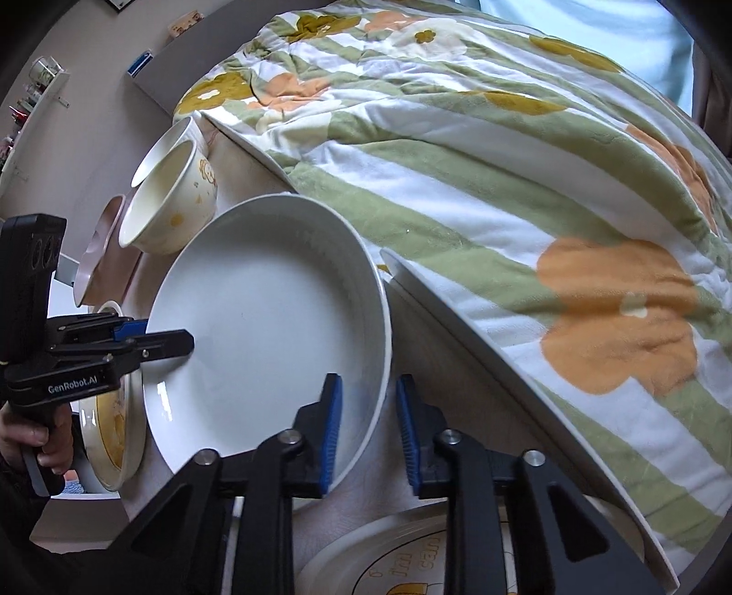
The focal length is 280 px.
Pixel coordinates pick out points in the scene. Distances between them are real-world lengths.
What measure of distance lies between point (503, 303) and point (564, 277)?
87 mm

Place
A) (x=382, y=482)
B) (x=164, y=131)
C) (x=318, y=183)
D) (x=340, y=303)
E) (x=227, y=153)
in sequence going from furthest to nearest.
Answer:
1. (x=164, y=131)
2. (x=318, y=183)
3. (x=227, y=153)
4. (x=340, y=303)
5. (x=382, y=482)

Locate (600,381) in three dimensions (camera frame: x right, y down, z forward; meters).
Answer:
(0.253, 0.076, 0.219)

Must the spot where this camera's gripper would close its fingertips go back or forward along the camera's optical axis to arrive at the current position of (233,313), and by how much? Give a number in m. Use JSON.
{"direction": "forward", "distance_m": 0.032}

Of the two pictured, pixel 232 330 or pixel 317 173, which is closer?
pixel 232 330

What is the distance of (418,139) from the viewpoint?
376 millimetres

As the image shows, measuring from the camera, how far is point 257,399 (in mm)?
141

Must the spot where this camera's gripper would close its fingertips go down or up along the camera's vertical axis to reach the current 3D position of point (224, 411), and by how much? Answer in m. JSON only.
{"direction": "down", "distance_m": 0.022}

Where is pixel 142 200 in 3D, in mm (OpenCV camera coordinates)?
(-230, -113, 201)

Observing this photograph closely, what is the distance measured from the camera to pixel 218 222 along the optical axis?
0.159m

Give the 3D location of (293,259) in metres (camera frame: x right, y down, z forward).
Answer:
(-0.041, -0.029, 0.153)

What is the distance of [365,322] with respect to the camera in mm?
127

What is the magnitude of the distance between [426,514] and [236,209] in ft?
0.606

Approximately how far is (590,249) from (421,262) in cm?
22.9

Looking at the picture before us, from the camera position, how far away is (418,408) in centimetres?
9.2

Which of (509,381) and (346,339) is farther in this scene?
(346,339)

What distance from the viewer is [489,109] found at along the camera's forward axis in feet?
0.951

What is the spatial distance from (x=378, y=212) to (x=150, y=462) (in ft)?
1.310

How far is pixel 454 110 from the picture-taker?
1.046 feet

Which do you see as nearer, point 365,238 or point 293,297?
point 293,297

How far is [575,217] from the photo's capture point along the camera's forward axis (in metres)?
0.278

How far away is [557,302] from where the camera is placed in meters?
0.266

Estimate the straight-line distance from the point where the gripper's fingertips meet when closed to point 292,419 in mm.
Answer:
43

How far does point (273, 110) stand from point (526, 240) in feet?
2.114

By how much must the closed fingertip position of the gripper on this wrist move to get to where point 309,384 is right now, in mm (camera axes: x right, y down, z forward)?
(-29, 0, 6)

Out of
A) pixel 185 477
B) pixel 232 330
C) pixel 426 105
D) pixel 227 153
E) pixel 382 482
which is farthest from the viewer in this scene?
pixel 426 105

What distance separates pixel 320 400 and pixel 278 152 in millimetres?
527
